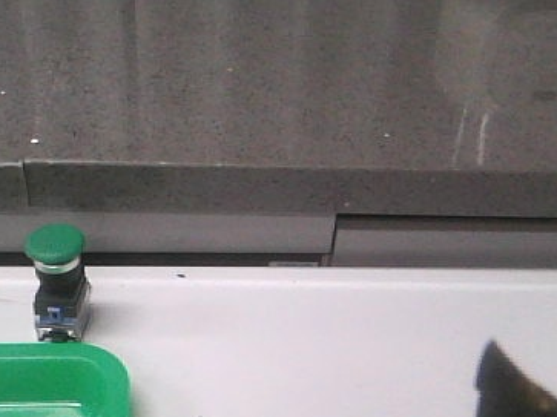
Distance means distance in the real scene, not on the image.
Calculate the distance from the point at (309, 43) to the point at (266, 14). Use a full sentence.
The estimated distance from the point at (266, 14) to the point at (309, 43) is 0.086 m.
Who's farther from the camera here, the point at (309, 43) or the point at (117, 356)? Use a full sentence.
Between the point at (309, 43) and the point at (117, 356), the object deeper in the scene is the point at (309, 43).
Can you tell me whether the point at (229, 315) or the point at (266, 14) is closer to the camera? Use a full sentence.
Comparing the point at (229, 315) and the point at (266, 14), the smaller distance from the camera belongs to the point at (229, 315).
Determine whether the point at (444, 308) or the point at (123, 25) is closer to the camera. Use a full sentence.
Of the point at (444, 308) and the point at (123, 25), the one in front from the camera's view is the point at (444, 308).
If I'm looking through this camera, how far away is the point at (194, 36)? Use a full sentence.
From where the picture was taken, the point at (194, 36) is about 0.726 m away.
